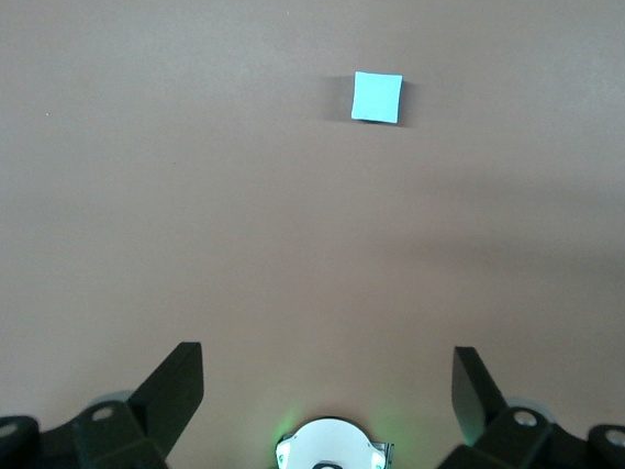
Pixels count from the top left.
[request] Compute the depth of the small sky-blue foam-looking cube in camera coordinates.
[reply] about 54.5 cm
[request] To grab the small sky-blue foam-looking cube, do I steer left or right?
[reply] right
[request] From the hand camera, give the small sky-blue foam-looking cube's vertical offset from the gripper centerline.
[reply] 18.1 cm up
